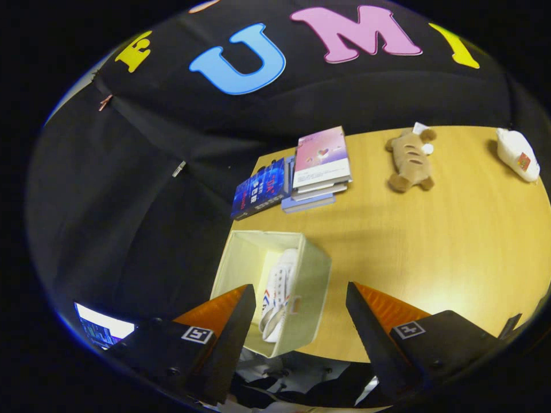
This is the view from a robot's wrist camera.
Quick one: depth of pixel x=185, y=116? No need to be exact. approximately 783 mm
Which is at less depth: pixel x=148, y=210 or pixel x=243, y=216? pixel x=243, y=216
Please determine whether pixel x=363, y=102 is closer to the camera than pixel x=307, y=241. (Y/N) N
